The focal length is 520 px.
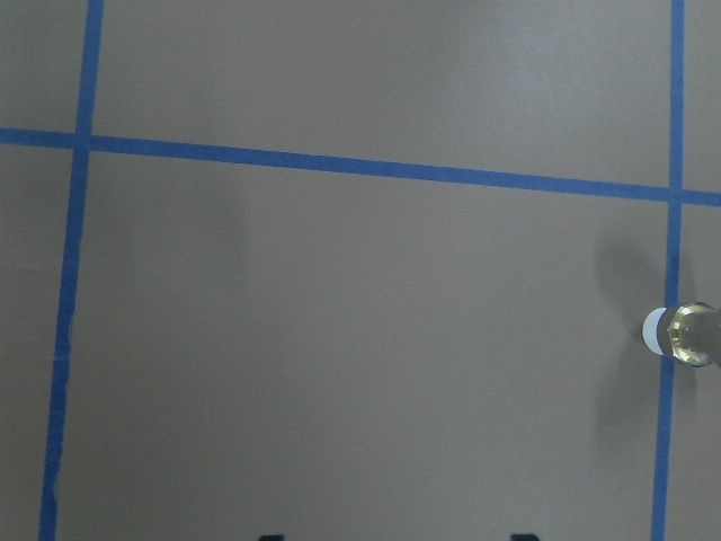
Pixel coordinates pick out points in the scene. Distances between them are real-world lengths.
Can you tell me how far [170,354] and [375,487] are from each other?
159mm

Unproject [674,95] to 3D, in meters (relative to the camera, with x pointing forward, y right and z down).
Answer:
(0.372, 0.224, -0.127)

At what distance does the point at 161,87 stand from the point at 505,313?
272mm

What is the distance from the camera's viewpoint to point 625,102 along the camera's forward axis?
36.8 cm

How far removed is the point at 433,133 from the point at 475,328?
0.444 ft

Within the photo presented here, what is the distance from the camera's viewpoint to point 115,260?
1.094 ft

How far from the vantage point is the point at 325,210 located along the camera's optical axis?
0.347 metres

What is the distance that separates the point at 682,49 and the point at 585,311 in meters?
0.203

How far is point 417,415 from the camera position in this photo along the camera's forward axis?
0.347 metres

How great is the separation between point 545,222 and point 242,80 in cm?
22.5

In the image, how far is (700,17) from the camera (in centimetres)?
37.6

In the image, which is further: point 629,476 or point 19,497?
point 629,476

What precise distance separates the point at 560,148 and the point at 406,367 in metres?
0.186

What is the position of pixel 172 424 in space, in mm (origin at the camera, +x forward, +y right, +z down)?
(333, -119, 96)

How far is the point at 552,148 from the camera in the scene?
0.362 meters

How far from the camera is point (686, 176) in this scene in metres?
0.371

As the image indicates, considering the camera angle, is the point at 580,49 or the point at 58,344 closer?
the point at 58,344

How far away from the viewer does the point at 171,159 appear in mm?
339

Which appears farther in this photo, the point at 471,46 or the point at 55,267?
the point at 471,46

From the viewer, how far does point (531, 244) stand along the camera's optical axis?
35.9 centimetres

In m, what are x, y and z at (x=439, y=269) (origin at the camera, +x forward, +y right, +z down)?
(0.352, 0.054, -0.002)
